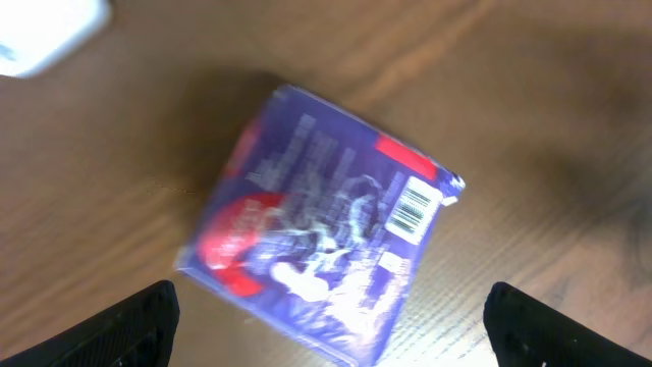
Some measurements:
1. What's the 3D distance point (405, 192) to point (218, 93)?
5.9 inches
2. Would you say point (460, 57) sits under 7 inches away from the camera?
No
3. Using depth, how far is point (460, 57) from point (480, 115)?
1.8 inches
